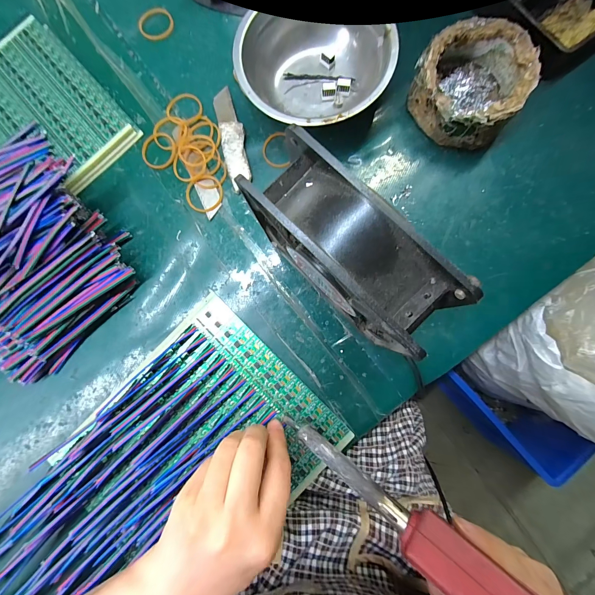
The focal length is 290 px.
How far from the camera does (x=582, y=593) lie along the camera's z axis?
900 millimetres

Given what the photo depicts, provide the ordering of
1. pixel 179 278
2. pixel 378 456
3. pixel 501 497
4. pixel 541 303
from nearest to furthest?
pixel 179 278
pixel 378 456
pixel 541 303
pixel 501 497

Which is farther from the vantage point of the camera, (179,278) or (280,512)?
(179,278)

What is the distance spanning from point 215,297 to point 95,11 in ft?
1.051

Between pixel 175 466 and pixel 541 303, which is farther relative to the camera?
pixel 541 303

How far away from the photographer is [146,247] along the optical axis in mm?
258

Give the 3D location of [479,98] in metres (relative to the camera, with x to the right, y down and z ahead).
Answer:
(0.158, -0.173, 0.243)

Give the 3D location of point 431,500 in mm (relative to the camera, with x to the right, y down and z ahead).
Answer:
(158, 239, 343)

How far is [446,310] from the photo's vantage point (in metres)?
0.235

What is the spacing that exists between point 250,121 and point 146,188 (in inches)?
4.49

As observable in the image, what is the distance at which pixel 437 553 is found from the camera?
15.2 cm

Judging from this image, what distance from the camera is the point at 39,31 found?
0.907 feet

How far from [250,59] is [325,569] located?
1.470 feet

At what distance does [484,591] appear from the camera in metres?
0.142

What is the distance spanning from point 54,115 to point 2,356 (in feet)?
0.726

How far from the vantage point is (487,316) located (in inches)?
9.20

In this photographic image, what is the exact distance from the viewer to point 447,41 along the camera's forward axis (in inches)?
8.44

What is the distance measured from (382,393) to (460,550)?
0.325 ft

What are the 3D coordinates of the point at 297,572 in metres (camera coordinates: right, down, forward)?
(0.001, 0.240, 0.258)

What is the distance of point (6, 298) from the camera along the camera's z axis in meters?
0.224

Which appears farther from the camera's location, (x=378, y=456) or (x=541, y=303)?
(x=541, y=303)

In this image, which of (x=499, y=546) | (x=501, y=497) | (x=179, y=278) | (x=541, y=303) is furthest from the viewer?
(x=501, y=497)

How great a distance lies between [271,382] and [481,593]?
0.536 feet
